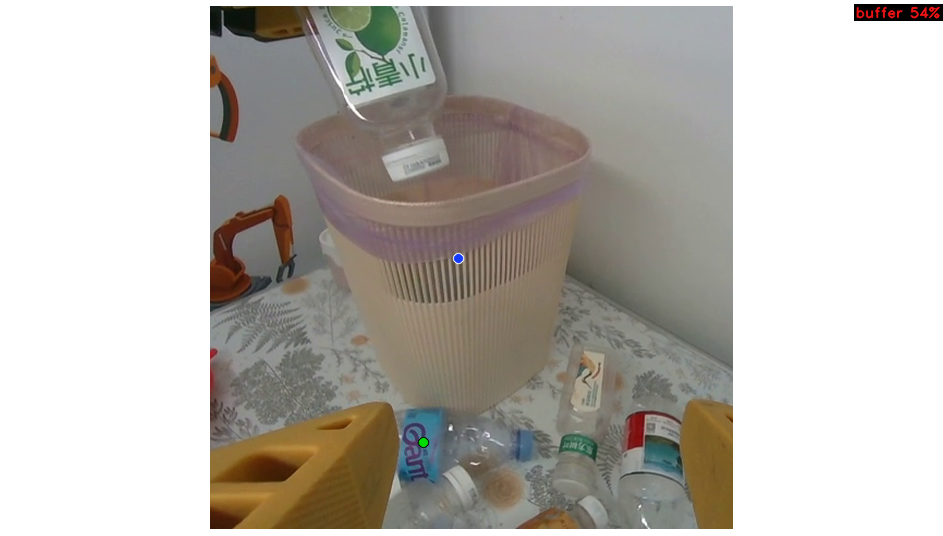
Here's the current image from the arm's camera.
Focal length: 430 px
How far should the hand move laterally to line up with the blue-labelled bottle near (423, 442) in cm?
11.4 cm left, more or less.

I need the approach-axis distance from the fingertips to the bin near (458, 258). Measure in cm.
Around 25.2 cm forward.

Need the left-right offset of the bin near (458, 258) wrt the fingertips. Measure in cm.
6.5 cm left or so.

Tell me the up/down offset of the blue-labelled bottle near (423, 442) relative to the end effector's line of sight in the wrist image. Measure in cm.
27.3 cm down in the wrist view.

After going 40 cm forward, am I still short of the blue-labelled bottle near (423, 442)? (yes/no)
No

